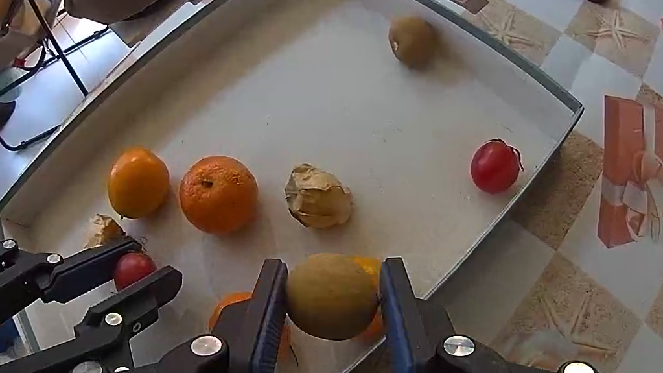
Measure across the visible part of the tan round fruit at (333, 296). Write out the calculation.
Real span ~ 2.5 cm
Edge pixels: (331, 340), (335, 253)
Apparent span = sqrt((335 - 331)**2 + (340 - 253)**2) = 87 px
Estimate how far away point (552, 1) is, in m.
0.23
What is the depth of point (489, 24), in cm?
23.2
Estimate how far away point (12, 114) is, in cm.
114.5
